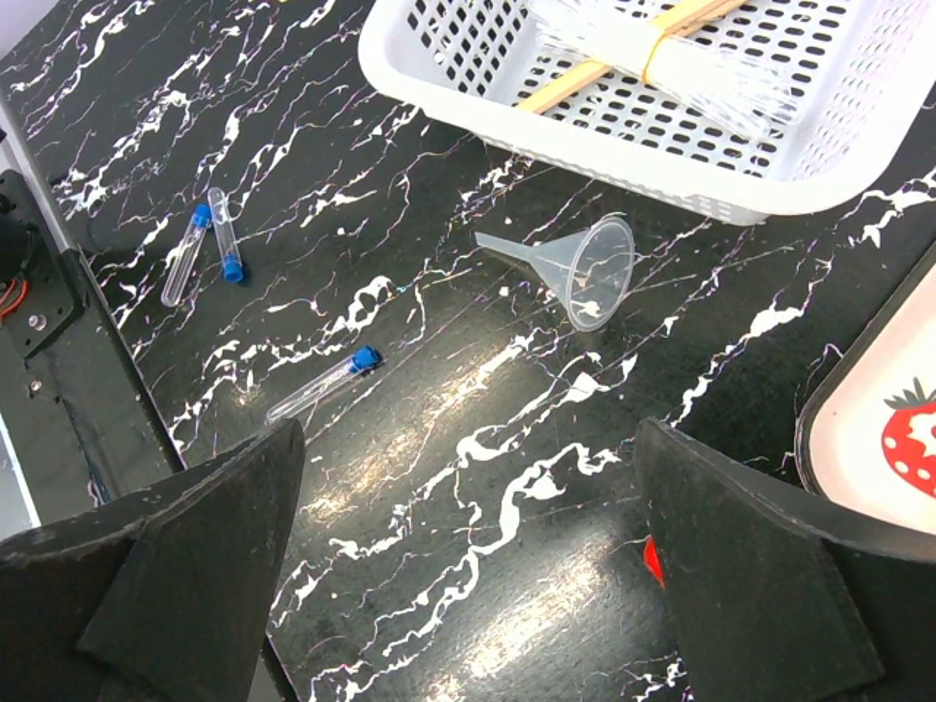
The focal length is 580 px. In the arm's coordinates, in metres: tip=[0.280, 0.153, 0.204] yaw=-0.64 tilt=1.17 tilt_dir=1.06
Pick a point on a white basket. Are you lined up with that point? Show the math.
White basket: at (459, 59)
Where the gripper would land, going straight down: (569, 480)
Offset right in the image ≈ -0.047 m
Offset up in the image ≈ 0.258 m
Image right, in the arm's axes = (cos(yaw), sin(yaw)) = (cos(-0.64), sin(-0.64)) = (0.802, -0.597)
Image up, in the arm's axes = (-sin(yaw), cos(yaw)) = (0.597, 0.802)
Move = offset right · image right + offset up · image up = -0.047 · (0.802, -0.597) + 0.258 · (0.597, 0.802) = (0.116, 0.235) m
Target = tip + move = (0.280, 0.153) + (0.116, 0.235) = (0.396, 0.388) m
Distance to move = √(0.116² + 0.235²) = 0.262 m
Lined up (within 0.02 m)? 0.262 ≥ 0.02, so no
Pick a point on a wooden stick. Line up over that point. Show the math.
Wooden stick: at (680, 21)
Where the gripper would land, going straight down: (569, 480)
Offset right in the image ≈ 0.087 m
Offset up in the image ≈ 0.268 m
Image right, in the arm's axes = (cos(yaw), sin(yaw)) = (cos(-0.64), sin(-0.64)) = (0.802, -0.597)
Image up, in the arm's axes = (-sin(yaw), cos(yaw)) = (0.597, 0.802)
Move = offset right · image right + offset up · image up = 0.087 · (0.802, -0.597) + 0.268 · (0.597, 0.802) = (0.230, 0.163) m
Target = tip + move = (0.280, 0.153) + (0.230, 0.163) = (0.510, 0.316) m
Distance to move = √(0.230² + 0.163²) = 0.282 m
Lined up before the move (within 0.02 m)? 0.282 ≥ 0.02, so no
